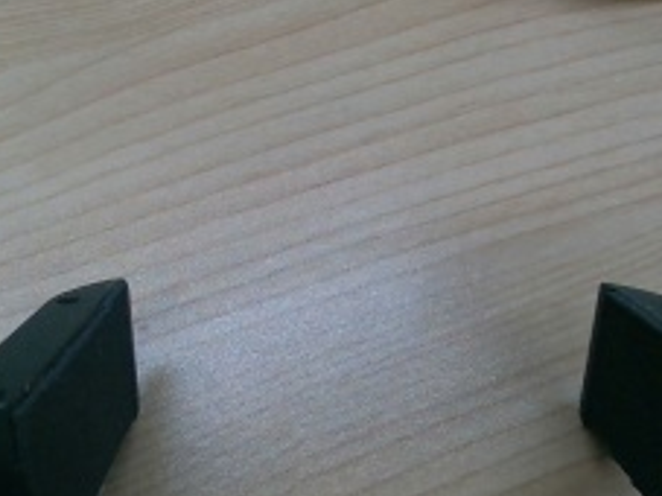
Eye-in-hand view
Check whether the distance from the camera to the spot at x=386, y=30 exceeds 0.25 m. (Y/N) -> N.
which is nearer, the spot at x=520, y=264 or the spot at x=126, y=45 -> The spot at x=520, y=264.
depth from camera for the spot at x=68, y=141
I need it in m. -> Around 0.131 m.
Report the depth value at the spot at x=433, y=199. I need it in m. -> Around 0.127 m.
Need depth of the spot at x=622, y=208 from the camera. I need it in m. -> Around 0.127 m.
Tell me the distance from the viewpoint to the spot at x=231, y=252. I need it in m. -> Around 0.119 m.
